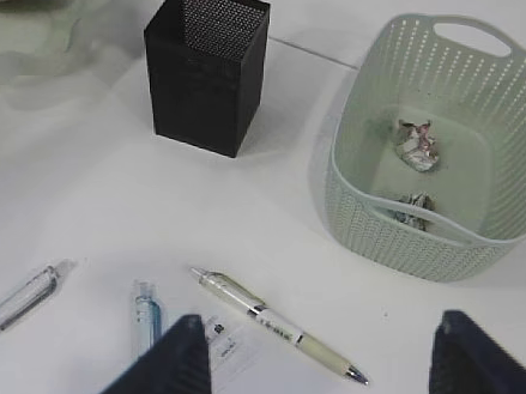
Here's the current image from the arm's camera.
Input: Sideways move to line up with the black pen holder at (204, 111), please.
1. left: 0.083 m
2. right: 0.083 m
Output: 1.
Input: I want to know how far the black pen holder is from the camera.
1. 0.461 m
2. 0.288 m
Output: 1.
